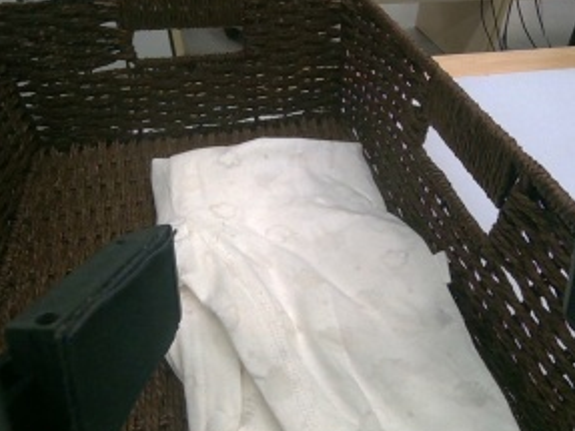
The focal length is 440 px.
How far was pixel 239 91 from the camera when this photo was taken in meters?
0.363

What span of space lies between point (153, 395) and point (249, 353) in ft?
0.181

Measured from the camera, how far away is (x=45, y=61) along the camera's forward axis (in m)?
0.316

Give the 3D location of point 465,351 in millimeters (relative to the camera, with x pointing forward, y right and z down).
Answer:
(208, 89, 68)

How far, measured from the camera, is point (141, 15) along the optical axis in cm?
31.0

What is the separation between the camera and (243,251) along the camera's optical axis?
10.02 inches

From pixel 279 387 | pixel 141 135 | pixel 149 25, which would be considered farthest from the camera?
pixel 141 135

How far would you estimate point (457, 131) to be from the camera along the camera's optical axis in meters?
0.210

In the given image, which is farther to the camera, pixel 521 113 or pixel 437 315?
pixel 521 113

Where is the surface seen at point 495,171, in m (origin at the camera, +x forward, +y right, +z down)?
(0.186, 0.093, -0.020)

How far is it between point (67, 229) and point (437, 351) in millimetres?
241

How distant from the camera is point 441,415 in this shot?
0.617 feet

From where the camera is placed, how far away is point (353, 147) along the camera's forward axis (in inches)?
13.18

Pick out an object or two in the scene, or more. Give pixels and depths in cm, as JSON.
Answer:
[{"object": "basket wall", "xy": [493, 165], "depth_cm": 18.8}, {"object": "cloth", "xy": [323, 297], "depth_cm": 23.4}]

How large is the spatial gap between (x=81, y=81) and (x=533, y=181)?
31.0 cm

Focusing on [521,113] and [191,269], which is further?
[521,113]

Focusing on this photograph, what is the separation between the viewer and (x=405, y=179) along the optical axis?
28.1 cm

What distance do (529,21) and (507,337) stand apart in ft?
6.275
